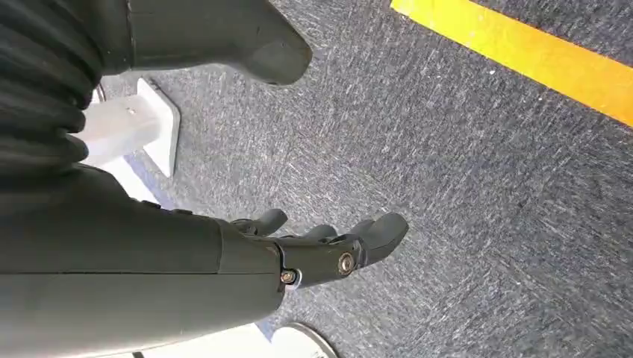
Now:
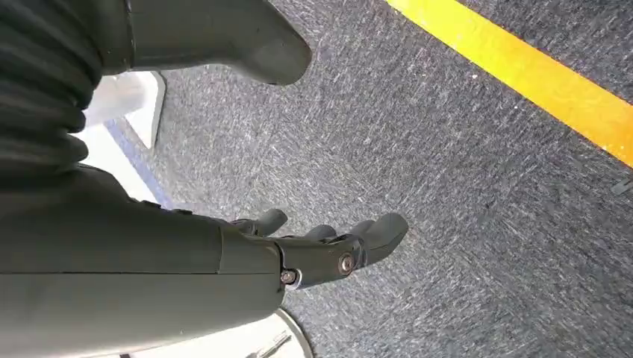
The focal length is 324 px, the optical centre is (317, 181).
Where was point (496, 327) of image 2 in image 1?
[545, 335]
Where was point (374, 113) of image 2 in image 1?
[390, 121]
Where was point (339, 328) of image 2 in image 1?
[373, 346]
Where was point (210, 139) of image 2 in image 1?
[226, 163]
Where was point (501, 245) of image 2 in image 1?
[541, 245]
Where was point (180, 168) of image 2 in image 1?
[199, 194]
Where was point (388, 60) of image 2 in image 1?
[400, 65]
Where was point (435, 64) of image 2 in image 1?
[449, 64]
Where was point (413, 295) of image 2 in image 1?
[449, 306]
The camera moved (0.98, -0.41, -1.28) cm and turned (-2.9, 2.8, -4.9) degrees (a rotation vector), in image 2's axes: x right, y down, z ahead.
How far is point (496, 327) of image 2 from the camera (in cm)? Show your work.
Same point in image 1: (545, 335)
Lens distortion: small
With the camera's turn undone = (545, 335) rotated by (2.9, -2.8, 4.9) degrees = (505, 328)
Disparity in x = 505 - 496 = 9 px, too small to triangulate
Depth by eye: about 63.9 cm
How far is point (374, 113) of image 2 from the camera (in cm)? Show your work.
Same point in image 1: (390, 121)
Lens distortion: small
With the camera's turn undone = (390, 121) rotated by (2.9, -2.8, 4.9) degrees = (380, 110)
Disparity in x = 380 - 374 = 6 px, too small to triangulate
Depth by eye: about 67.9 cm
